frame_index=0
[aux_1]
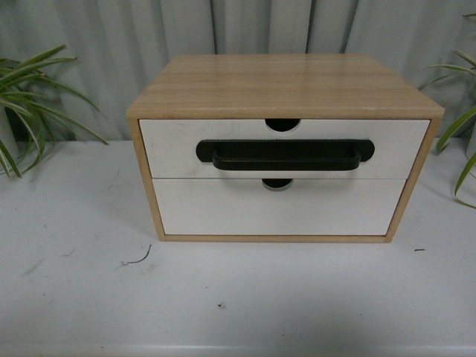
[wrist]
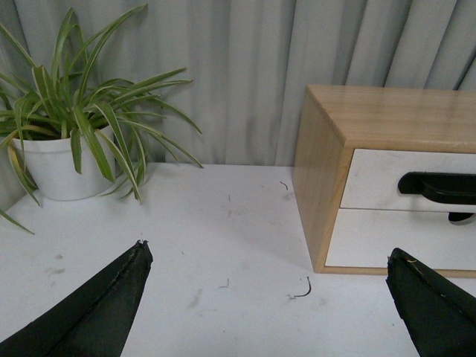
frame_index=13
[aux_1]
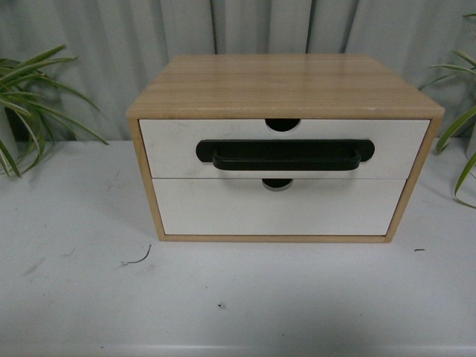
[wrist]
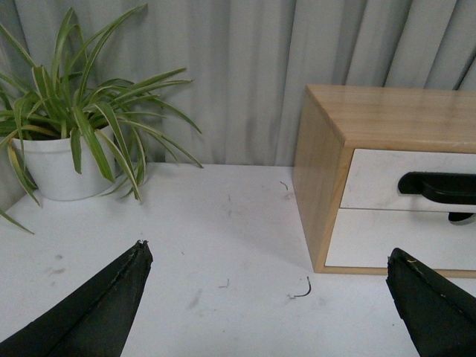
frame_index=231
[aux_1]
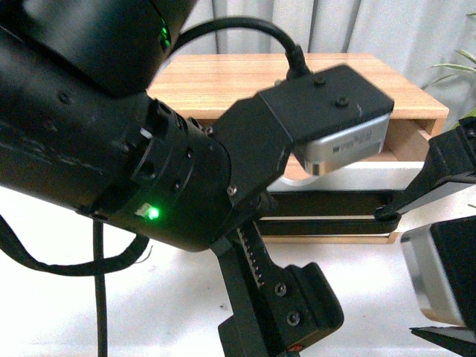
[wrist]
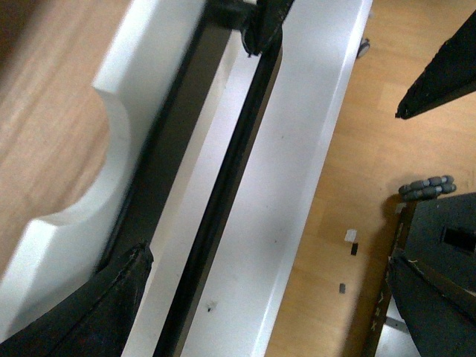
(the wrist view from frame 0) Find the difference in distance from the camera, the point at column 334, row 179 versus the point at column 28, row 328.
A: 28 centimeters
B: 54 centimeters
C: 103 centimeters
A
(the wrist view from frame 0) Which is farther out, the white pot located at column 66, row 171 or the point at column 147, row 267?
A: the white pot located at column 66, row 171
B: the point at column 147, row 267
A
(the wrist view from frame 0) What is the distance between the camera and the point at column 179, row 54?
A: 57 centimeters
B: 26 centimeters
A
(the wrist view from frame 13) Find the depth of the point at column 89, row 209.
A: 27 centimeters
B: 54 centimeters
B
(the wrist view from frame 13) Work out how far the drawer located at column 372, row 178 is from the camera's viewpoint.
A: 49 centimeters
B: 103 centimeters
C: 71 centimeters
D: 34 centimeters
D
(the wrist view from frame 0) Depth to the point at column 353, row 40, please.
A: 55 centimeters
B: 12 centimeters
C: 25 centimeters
A
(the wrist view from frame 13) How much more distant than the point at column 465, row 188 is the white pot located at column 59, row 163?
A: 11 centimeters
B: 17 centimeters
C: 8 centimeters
B
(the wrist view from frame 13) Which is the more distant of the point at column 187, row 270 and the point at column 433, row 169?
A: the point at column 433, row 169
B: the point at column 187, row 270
B
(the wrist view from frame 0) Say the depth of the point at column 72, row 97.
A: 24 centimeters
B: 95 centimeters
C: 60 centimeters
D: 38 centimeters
C
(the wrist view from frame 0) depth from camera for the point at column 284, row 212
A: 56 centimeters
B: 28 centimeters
A
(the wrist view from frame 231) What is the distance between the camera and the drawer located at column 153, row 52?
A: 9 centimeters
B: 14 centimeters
A
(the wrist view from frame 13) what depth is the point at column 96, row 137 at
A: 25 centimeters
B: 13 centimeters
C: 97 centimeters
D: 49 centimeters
D
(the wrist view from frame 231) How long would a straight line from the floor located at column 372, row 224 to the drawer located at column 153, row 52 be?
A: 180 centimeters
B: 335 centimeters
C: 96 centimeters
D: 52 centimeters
C
